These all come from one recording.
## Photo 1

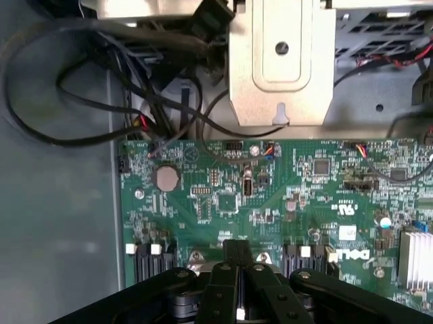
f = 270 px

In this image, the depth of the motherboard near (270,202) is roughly 215 mm.
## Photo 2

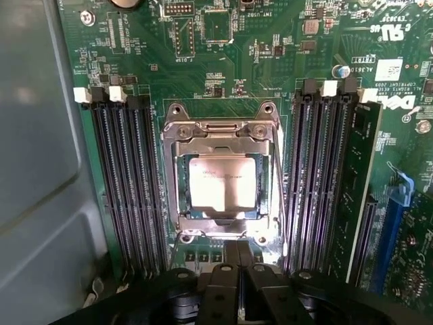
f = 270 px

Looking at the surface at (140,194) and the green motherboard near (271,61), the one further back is the surface at (140,194).
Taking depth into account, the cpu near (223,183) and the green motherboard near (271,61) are 79 mm apart.
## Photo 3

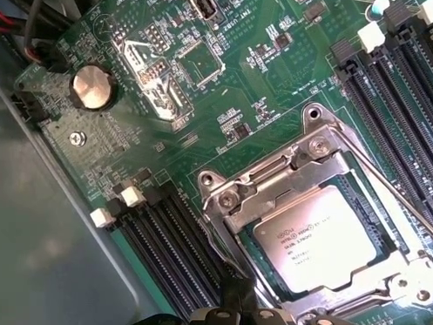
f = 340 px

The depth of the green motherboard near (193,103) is 160 mm.
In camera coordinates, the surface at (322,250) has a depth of 150 mm.
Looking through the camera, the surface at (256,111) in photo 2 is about 163 mm away.
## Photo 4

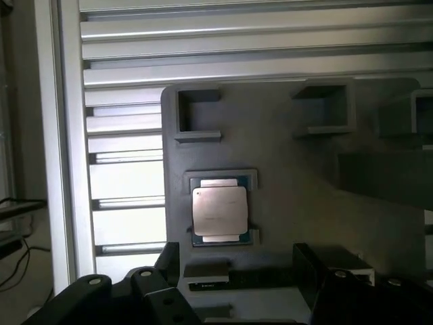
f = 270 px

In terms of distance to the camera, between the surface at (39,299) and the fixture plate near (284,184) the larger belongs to the surface at (39,299).
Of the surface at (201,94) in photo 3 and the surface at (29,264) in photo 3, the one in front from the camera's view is the surface at (29,264) in photo 3.
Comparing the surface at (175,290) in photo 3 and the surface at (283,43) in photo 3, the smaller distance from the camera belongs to the surface at (283,43) in photo 3.
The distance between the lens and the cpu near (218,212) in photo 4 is 201 mm.
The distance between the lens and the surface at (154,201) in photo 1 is 223 mm.
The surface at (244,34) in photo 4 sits 220 mm from the camera.
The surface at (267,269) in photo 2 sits 107 mm from the camera.
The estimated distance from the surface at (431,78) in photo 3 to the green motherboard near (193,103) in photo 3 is 97 mm.
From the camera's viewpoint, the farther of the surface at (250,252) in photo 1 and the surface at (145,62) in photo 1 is the surface at (145,62) in photo 1.
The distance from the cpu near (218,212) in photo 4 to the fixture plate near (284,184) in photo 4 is 59 mm.
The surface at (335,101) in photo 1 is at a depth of 216 mm.
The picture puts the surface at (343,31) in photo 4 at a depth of 221 mm.
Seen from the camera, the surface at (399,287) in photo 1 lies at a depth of 215 mm.
